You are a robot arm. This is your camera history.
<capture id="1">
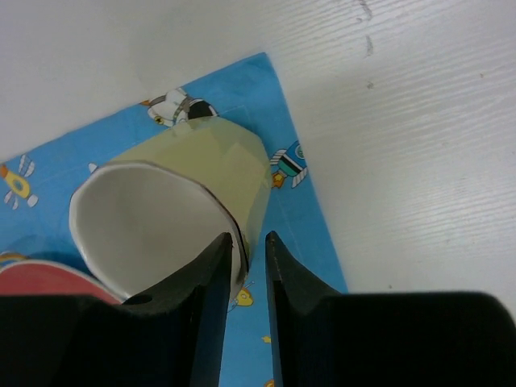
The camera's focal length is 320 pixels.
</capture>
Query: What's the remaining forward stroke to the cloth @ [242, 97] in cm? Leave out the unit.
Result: 11.5
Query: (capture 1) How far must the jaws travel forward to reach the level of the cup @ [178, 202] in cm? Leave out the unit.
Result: 3.7
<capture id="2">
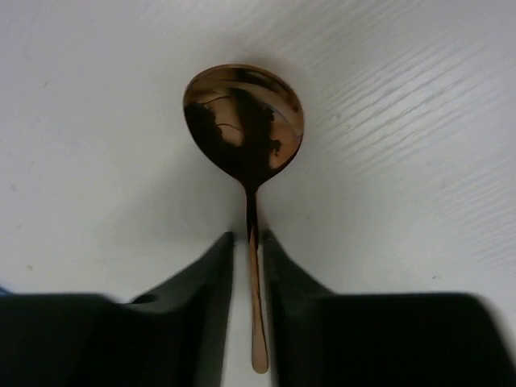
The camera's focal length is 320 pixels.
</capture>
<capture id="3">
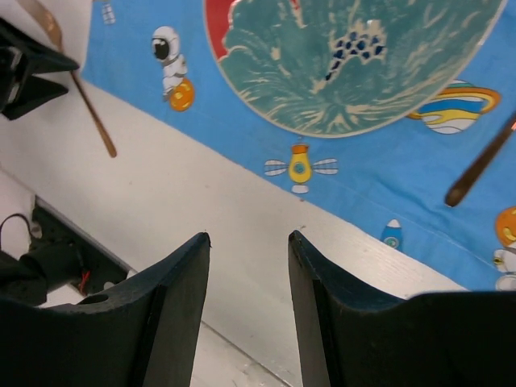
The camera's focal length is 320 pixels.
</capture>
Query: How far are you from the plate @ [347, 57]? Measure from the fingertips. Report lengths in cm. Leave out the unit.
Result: 17.2
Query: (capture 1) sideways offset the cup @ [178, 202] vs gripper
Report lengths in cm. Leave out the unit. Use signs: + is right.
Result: -4.2
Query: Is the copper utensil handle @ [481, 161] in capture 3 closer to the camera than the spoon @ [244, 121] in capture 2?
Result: Nope.
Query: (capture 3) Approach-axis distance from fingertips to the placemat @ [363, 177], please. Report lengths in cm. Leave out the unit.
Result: 10.1
